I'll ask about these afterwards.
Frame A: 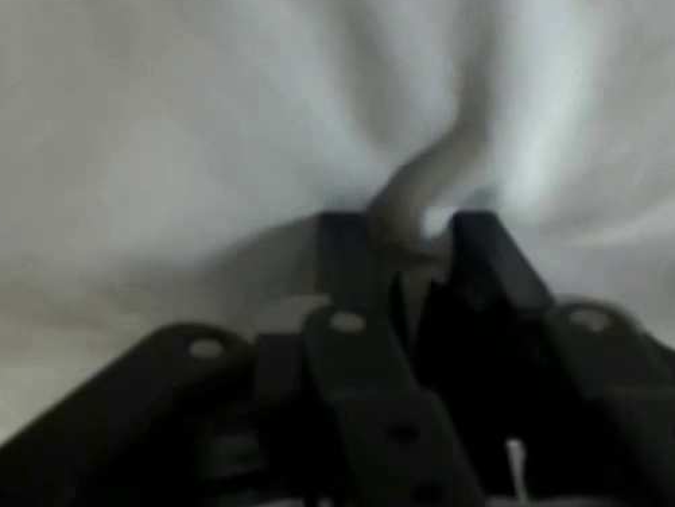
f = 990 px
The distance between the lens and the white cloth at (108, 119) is 15.0 centimeters.
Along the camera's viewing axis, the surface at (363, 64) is 14.7 centimeters out.
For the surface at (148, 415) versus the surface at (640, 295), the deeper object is the surface at (640, 295).
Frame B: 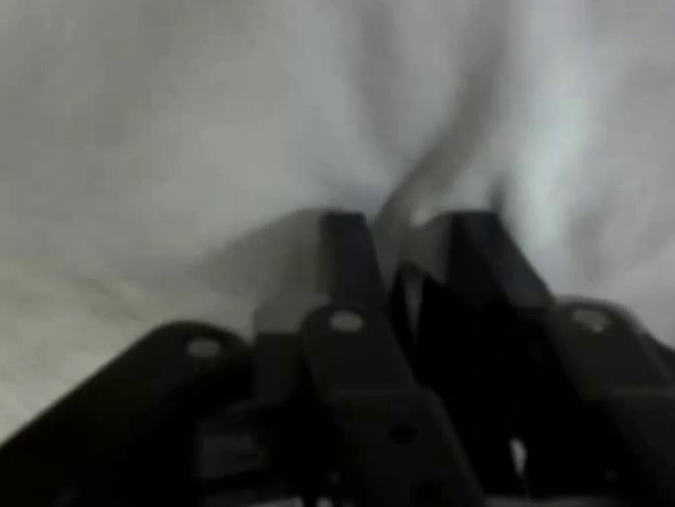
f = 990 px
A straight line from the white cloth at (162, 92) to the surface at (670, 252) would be 8.6 centimeters long.
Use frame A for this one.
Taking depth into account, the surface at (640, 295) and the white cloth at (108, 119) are 8.9 centimeters apart.
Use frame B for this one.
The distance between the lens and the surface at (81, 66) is 16.9 centimeters.
